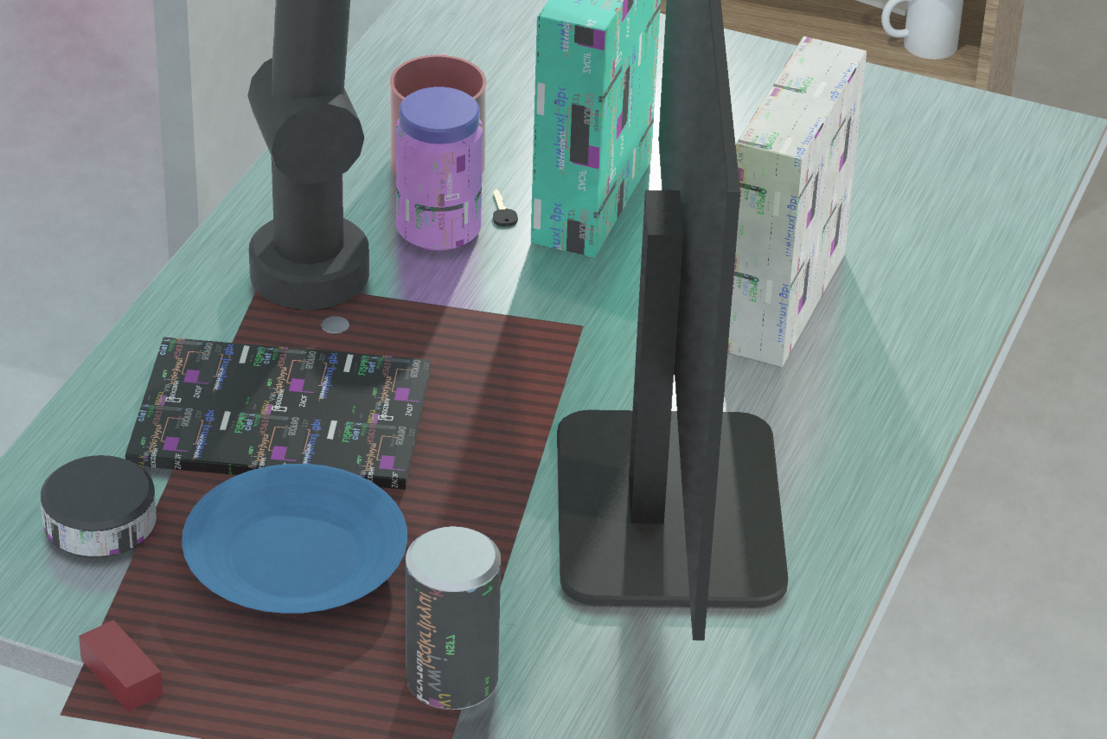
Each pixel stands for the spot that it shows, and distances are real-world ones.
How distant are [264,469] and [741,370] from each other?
16.09 inches

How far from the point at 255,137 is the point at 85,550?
5.138ft

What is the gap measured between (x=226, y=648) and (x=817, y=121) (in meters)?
0.624

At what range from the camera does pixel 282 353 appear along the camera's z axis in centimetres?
249.5

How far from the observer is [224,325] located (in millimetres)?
2540

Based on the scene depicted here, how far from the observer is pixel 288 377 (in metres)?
2.471

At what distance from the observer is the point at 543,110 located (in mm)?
2553

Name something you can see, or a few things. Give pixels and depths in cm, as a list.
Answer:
- coin (335, 325): 254.0 cm
- box (591, 117): 254.1 cm

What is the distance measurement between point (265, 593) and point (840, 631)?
1.389ft

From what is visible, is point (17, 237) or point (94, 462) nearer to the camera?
point (94, 462)

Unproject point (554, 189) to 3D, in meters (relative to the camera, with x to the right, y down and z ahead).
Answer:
(0.001, -0.150, 2.598)

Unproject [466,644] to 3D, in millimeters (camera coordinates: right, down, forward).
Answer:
(-60, 191, 2156)

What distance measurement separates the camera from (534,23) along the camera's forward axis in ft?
9.564

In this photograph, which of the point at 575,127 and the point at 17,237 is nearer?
the point at 575,127

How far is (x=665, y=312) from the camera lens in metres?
2.222

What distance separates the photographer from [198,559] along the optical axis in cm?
228.9

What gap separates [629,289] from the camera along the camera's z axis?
259.4 centimetres

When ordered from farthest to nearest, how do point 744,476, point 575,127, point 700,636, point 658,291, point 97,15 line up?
point 97,15
point 575,127
point 744,476
point 658,291
point 700,636
